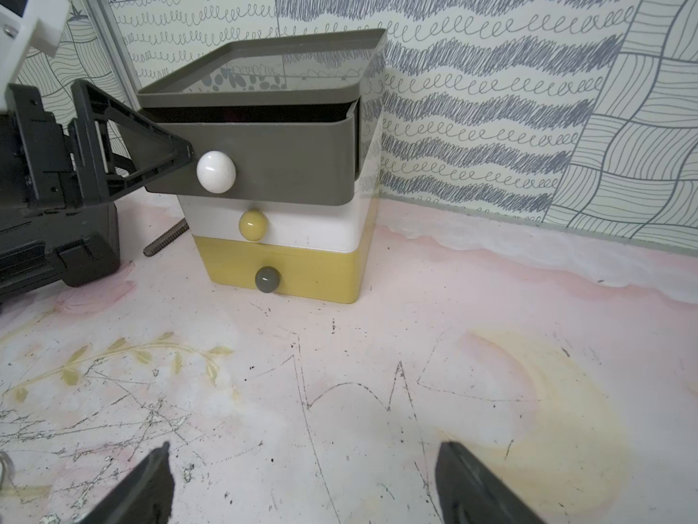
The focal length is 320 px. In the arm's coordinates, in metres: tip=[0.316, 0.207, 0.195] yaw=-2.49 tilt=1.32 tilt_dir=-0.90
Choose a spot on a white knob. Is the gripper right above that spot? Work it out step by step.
White knob: pixel (215, 171)
Where the gripper would land: below the image
Offset right in the image ~ -0.074 m
Offset up in the image ~ 0.213 m
Image right, in the arm's axes = (cos(yaw), sin(yaw)) = (cos(-2.49), sin(-2.49)) = (-0.795, -0.606)
Image up, in the arm's axes = (-sin(yaw), cos(yaw)) = (0.606, -0.795)
Move = offset right * image right + offset up * image up = -0.074 * (-0.795, -0.606) + 0.213 * (0.606, -0.795) = (0.188, -0.124) m
Goal = tip + move = (0.316, 0.207) + (0.188, -0.124) = (0.504, 0.083) m
Length of the move = sqrt(0.188**2 + (-0.124)**2) = 0.225 m
Lined up (within 0.02 m)? 0.225 >= 0.02, so no
